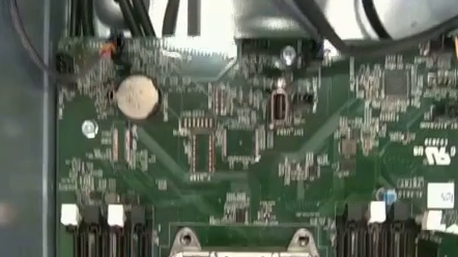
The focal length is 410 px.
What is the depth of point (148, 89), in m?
0.190
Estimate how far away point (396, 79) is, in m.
0.196
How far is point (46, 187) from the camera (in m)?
0.191
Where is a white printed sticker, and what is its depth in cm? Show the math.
Location: (439, 191)
Opposite edges: (427, 195), (454, 195)
Size in pixels = 454 - 427 = 27 px
Physical size ≈ 1.3 cm
Distance = focal length * physical size / size in pixels = 410 * 1.3 / 27 = 19.7 cm
